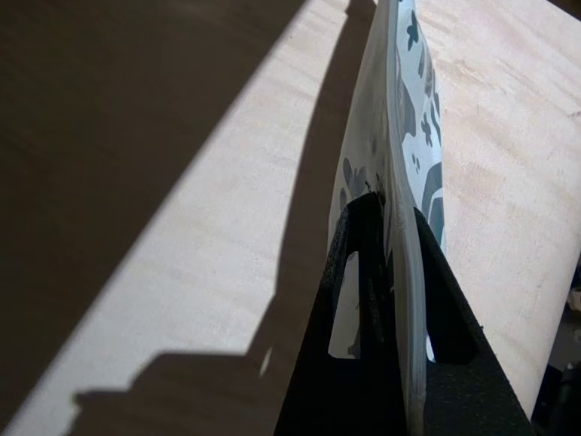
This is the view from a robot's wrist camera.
| distance from point (323,170) to point (230,75) (centimetres) | 6.7 |
| point (29,222) z distance from camera (centimetres) | 21.2 |
| distance camera to point (6,132) (centimetres) | 22.3 |
| depth to point (121,369) (centimetres) | 19.9 |
| point (563,203) depth (centimetres) | 25.7 |
